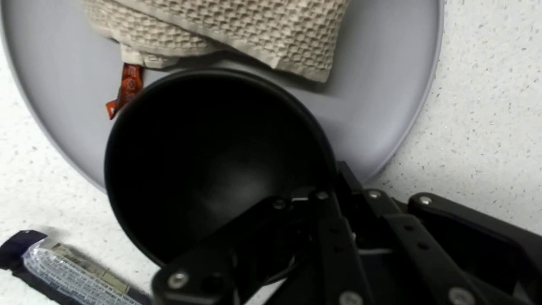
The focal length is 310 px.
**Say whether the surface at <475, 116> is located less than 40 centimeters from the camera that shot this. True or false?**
true

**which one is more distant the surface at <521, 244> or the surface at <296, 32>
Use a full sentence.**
Measured from the camera, the farther of the surface at <521, 244> and the surface at <296, 32> is the surface at <296, 32>.

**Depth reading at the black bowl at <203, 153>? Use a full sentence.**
The camera sees the black bowl at <203, 153> at a depth of 18.8 centimeters.

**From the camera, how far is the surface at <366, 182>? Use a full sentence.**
In this image, the depth of the surface at <366, 182> is roughly 23.7 centimeters.

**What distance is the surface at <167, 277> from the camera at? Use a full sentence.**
The surface at <167, 277> appears at a camera distance of 8.6 centimeters.

